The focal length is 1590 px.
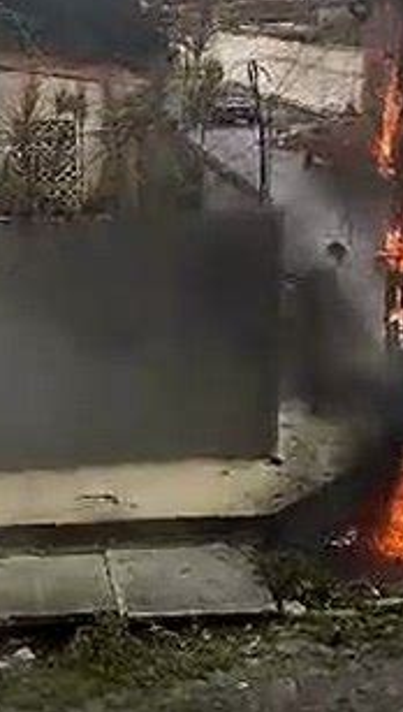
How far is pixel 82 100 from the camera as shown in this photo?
38.3 feet

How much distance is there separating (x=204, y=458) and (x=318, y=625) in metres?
2.22

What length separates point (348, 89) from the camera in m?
14.1

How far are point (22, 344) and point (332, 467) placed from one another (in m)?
2.29

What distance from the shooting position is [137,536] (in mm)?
10140

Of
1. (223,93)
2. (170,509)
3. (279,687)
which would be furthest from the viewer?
(223,93)

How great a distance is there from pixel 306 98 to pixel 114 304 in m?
6.69

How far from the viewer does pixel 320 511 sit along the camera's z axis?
1044cm

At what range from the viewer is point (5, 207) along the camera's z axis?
11.0 meters

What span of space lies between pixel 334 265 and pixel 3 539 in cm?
419

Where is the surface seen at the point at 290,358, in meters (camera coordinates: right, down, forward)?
(0.66, 0.01, 11.83)

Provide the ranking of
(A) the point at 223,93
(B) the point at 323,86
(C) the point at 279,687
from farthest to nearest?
(B) the point at 323,86, (A) the point at 223,93, (C) the point at 279,687

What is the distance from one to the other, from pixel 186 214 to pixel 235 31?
375cm

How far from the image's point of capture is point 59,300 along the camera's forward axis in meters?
10.8

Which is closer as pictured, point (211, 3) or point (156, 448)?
point (156, 448)

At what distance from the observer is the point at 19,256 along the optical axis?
10.7 m

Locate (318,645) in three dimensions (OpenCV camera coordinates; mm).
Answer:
(646, 1599, 8929)

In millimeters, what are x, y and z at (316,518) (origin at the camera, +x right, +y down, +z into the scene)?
(741, 1045, 10387)

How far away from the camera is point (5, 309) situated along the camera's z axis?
424 inches

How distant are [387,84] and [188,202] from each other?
5.83 feet

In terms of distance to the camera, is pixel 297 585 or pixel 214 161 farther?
pixel 214 161

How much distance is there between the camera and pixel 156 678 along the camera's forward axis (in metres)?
8.49
